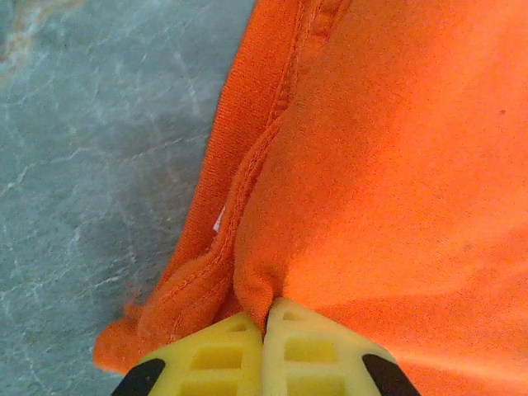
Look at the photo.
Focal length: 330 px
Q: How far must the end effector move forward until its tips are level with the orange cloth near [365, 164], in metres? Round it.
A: 0.04 metres ahead.
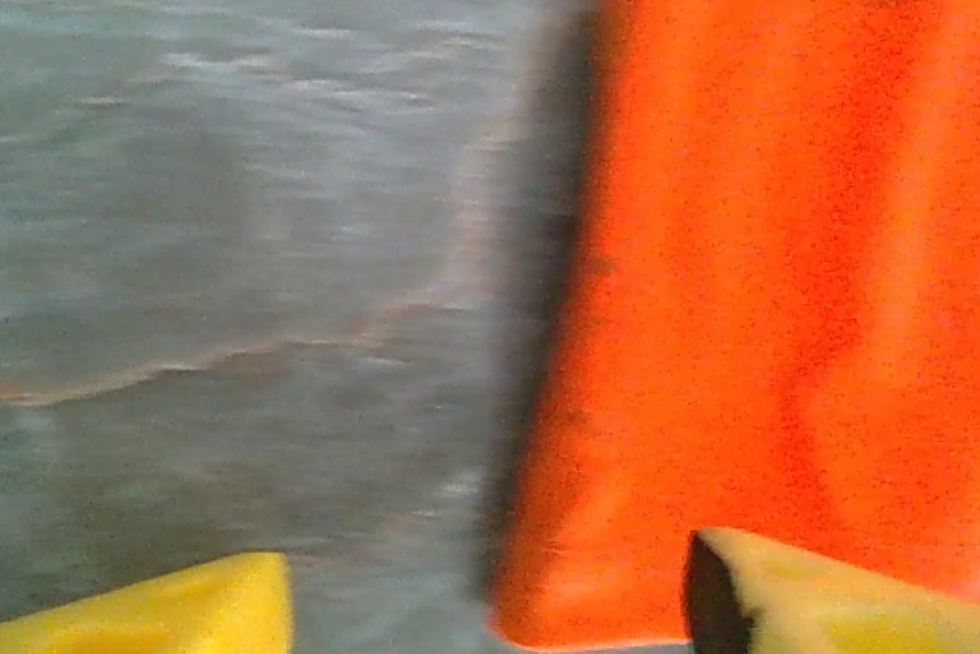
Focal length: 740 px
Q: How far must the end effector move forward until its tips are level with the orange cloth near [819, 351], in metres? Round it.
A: 0.04 metres ahead.
